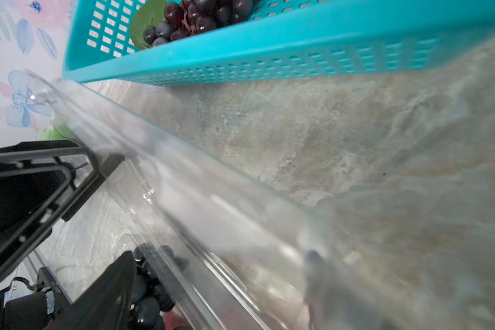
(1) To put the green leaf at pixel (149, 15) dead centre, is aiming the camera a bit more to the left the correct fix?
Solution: Yes.
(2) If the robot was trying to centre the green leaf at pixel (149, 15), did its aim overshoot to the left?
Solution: No.
